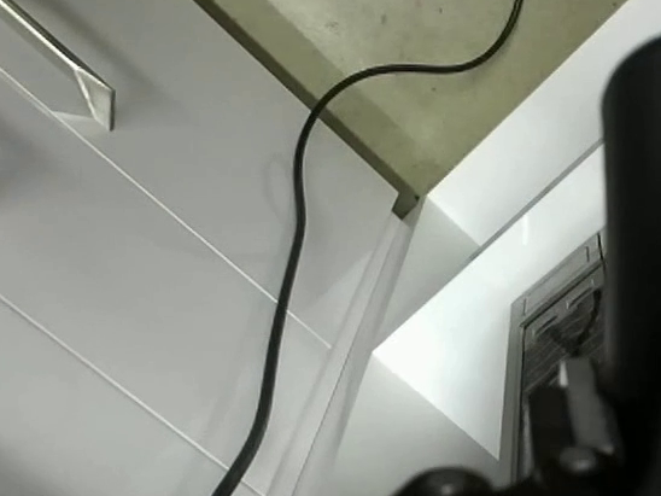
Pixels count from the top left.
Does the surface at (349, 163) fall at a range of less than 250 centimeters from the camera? Yes.
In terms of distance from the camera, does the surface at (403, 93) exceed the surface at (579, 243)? Yes.
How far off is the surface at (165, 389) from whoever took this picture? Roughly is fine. 59 centimeters.
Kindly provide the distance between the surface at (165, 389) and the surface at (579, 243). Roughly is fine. 31 centimeters.
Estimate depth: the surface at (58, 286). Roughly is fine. 59 centimeters.
